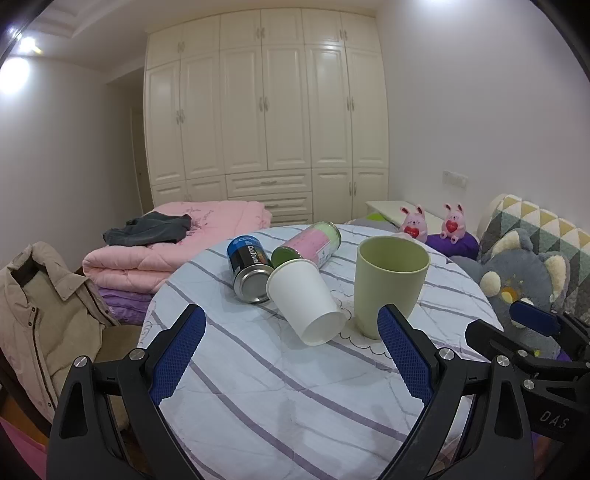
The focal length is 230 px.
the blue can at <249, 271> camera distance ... 11 in
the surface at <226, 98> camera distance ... 66 in
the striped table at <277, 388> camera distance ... 7 in
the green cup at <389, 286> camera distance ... 7 in
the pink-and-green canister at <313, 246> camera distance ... 14 in
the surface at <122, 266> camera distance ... 33 in
